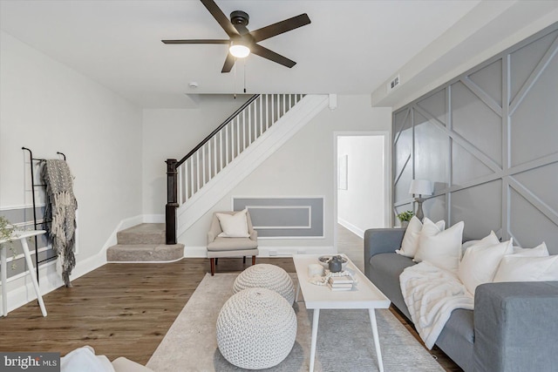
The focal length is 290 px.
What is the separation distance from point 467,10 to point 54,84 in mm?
4415

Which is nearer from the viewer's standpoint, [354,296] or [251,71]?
[354,296]

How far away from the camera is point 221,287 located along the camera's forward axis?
346 cm

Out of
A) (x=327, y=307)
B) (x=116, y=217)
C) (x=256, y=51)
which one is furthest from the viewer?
(x=116, y=217)

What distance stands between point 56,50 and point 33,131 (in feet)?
3.09

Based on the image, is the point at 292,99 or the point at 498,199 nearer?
the point at 498,199

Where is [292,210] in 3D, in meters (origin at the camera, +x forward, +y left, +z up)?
(5.04, -0.23, -0.42)

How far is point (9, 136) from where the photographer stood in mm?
2895

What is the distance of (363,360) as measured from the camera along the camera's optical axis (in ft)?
6.70

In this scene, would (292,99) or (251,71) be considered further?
(292,99)

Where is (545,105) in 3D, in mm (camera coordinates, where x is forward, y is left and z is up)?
(2262, -2073, 624)

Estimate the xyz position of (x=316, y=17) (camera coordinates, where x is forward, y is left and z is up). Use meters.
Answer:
(2.59, -0.33, 1.50)

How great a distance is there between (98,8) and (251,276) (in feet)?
8.73

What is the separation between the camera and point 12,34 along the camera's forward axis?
2883mm

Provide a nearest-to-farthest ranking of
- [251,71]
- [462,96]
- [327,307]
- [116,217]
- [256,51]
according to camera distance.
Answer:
[327,307], [256,51], [462,96], [251,71], [116,217]

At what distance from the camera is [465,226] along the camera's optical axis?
3152 millimetres

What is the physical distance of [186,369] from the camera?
1.94 m

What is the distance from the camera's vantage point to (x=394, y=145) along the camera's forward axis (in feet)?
16.4

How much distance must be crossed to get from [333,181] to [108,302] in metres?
3.63

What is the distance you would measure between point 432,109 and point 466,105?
64 centimetres

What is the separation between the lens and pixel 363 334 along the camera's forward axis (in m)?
2.39

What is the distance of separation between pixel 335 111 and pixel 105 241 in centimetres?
428

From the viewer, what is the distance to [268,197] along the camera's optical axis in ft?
16.5
